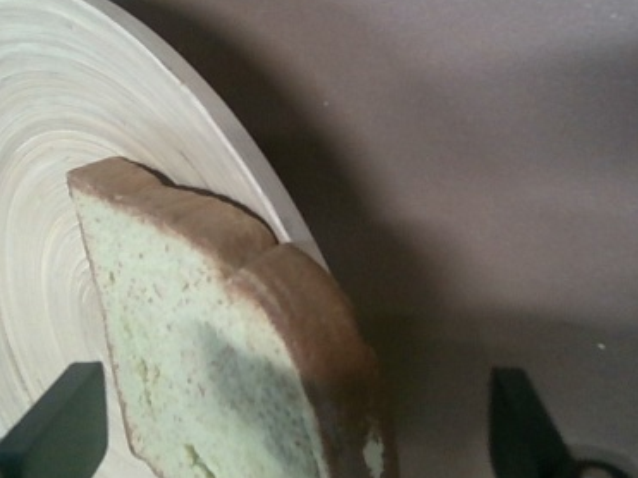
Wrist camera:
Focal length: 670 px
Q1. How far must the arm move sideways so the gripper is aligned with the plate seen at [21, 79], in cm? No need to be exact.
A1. 11 centimeters left.

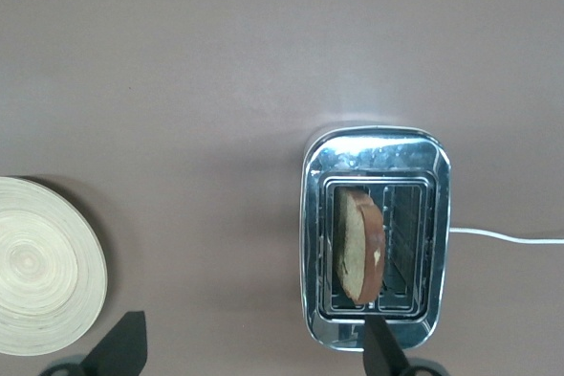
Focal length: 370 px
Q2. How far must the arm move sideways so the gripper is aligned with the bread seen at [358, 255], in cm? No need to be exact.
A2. 9 centimeters right.

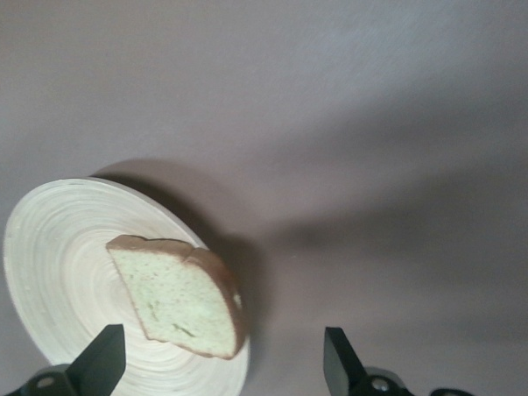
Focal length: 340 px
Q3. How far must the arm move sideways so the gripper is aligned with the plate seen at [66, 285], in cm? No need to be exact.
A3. 21 centimeters left.

